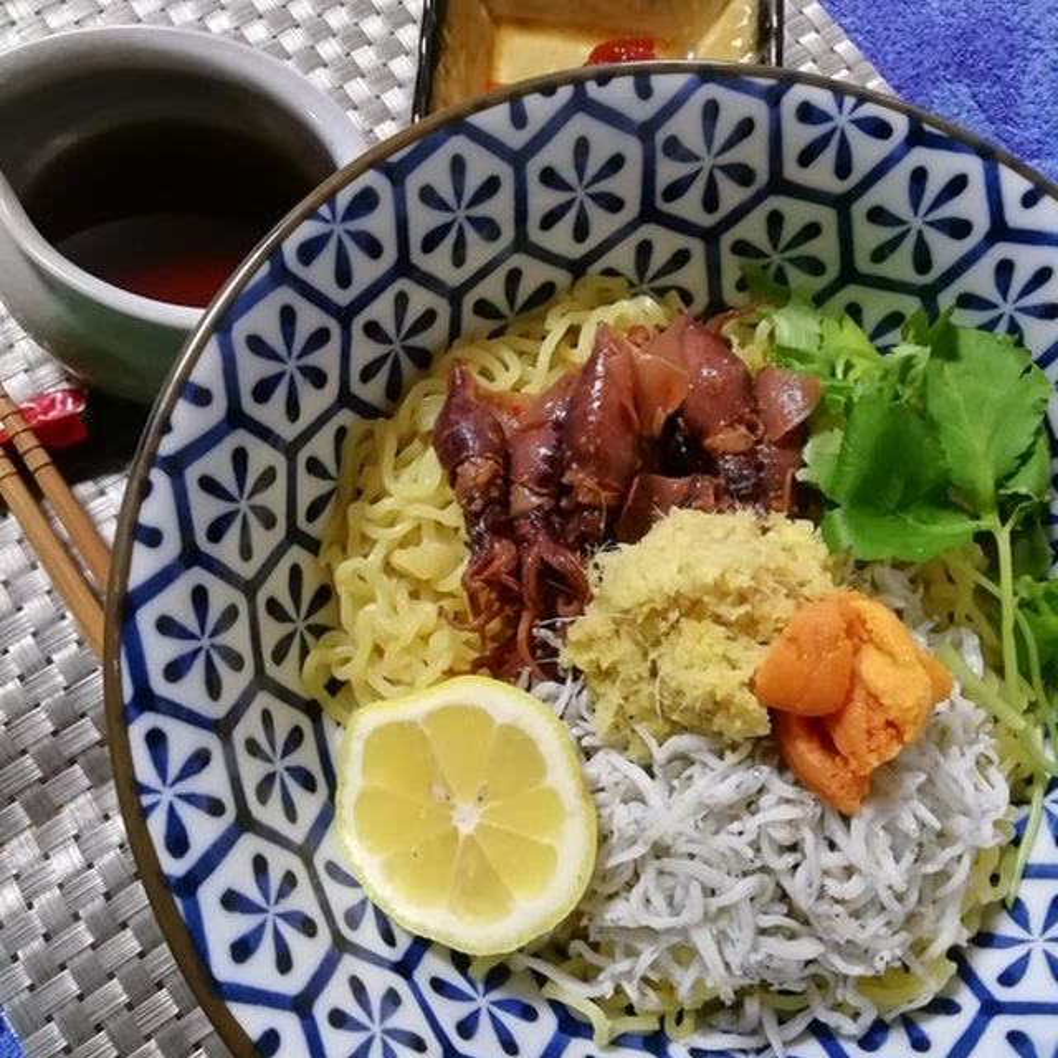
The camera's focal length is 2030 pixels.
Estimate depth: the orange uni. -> About 41.7 centimetres.
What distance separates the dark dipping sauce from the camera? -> I'd say 48.0 centimetres.
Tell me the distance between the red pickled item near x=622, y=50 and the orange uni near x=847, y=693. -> Straight line: 20.9 centimetres.
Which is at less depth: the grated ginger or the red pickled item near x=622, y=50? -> The grated ginger is closer.
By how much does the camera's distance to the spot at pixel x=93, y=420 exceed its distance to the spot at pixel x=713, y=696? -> Around 6.9 centimetres deeper.
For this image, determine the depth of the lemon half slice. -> Somewhere near 42.0 centimetres.
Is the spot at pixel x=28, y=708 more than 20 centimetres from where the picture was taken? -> yes
